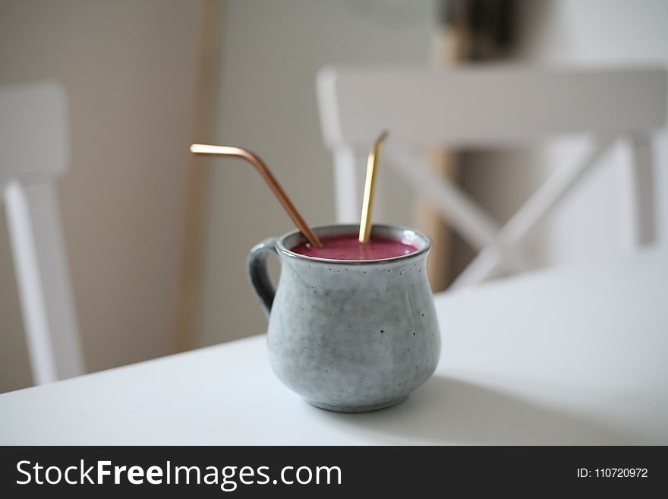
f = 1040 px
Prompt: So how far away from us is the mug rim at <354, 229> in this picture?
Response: I'd estimate 60.7 cm.

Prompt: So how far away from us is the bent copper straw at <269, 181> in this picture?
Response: I'd estimate 55.5 cm.

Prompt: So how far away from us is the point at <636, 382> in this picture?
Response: I'd estimate 63.2 cm.

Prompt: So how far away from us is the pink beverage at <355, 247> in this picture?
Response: I'd estimate 58.5 cm.

